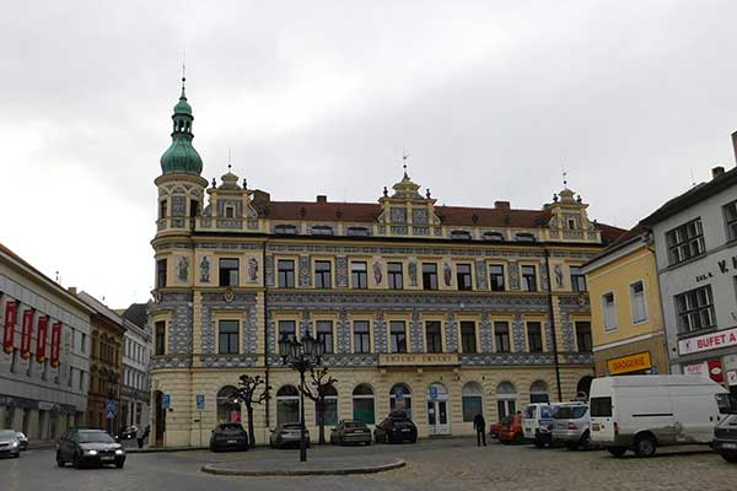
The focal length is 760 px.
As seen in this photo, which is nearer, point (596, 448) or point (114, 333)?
point (596, 448)

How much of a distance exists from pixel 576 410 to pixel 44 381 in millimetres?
43655

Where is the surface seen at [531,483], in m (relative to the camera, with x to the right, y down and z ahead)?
(3.54, 5.17, 16.64)

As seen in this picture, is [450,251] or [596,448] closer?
[596,448]

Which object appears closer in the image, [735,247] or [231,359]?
[735,247]

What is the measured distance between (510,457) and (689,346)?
9.11m

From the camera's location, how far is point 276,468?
2172cm

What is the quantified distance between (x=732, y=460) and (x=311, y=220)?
33.4 meters

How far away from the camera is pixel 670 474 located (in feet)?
55.9

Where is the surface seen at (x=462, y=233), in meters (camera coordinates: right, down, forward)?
(6.27, -0.78, 50.97)

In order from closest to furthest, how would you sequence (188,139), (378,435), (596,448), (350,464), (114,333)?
(350,464) → (596,448) → (378,435) → (188,139) → (114,333)

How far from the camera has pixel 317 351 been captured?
2641cm

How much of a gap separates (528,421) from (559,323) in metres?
19.5

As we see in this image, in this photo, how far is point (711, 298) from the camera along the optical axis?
28203 mm

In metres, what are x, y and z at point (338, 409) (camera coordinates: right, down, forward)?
(-1.82, 9.94, 46.34)

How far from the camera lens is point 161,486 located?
17.6m

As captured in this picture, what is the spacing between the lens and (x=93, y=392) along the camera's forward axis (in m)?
70.8

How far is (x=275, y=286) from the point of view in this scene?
47.1m

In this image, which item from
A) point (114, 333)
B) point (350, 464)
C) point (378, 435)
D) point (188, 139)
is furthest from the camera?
point (114, 333)

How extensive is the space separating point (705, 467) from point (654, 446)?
199 inches

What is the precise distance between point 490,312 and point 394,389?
321 inches

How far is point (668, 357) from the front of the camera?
30.4 m

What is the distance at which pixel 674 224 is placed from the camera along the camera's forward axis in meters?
30.2
